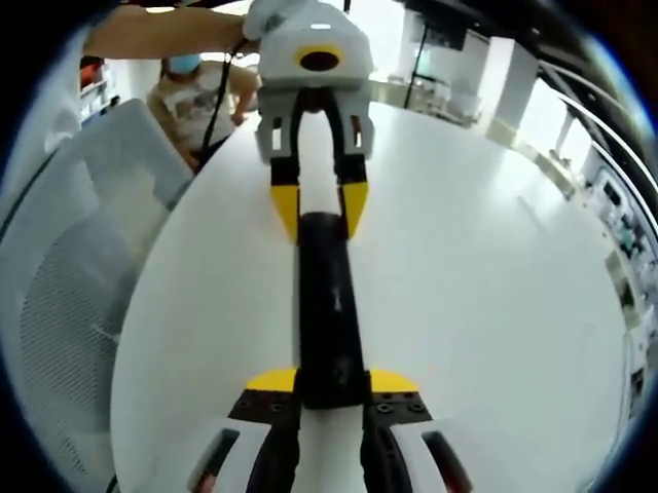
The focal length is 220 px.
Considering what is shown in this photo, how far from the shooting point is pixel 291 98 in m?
0.132

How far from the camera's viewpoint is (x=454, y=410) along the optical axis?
0.371 feet

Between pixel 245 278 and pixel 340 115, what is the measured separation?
0.495ft

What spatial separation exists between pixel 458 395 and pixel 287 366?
12.8 centimetres

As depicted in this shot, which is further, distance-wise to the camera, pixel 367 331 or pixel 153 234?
pixel 153 234

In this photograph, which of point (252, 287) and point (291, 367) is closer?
point (291, 367)

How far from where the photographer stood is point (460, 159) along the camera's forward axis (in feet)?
1.156

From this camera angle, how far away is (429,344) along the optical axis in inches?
5.64

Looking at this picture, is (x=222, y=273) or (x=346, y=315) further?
(x=222, y=273)

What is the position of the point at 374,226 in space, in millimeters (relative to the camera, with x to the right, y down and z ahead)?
(44, -37, 207)

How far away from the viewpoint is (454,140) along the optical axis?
1.432 ft

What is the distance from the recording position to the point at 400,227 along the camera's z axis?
21.0 cm

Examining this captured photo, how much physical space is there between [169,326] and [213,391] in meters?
0.064

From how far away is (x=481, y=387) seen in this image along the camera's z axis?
12.2cm

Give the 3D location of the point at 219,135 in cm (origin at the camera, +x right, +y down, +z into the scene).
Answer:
(-50.9, -59.8, 78.3)

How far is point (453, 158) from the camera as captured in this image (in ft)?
1.146

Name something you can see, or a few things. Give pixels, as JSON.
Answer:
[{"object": "chair", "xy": [72, 298]}, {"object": "seated person", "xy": [190, 98]}]
